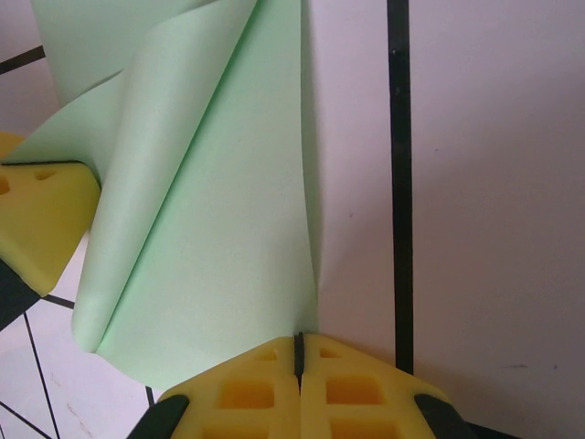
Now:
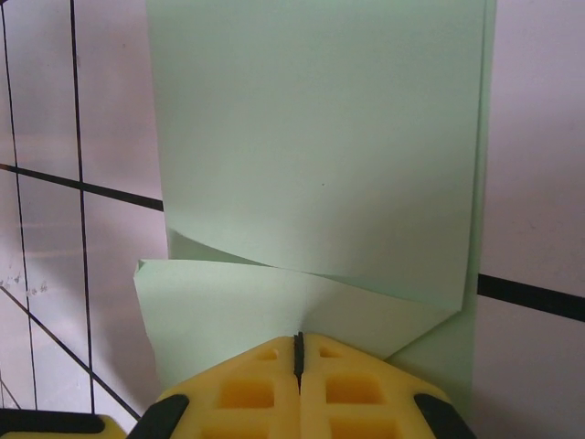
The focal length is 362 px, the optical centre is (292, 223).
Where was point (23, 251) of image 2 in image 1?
out of view
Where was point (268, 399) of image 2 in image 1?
on the gripper
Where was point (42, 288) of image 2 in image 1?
out of view
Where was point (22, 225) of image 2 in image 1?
out of view
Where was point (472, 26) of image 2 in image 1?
out of view
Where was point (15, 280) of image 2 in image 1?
out of view
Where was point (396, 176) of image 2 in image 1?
out of view
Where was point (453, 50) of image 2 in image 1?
out of view
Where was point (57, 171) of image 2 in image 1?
out of view
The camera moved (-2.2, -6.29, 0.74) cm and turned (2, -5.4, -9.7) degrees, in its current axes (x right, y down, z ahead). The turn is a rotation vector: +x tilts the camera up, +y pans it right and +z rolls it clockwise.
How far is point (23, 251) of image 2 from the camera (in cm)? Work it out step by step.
Match in image 1: out of view, so can't triangulate
Depth ≈ 24.4 cm
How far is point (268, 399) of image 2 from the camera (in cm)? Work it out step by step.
Match in image 1: it moves with the camera, so can't triangulate
Depth ≈ 7.2 cm
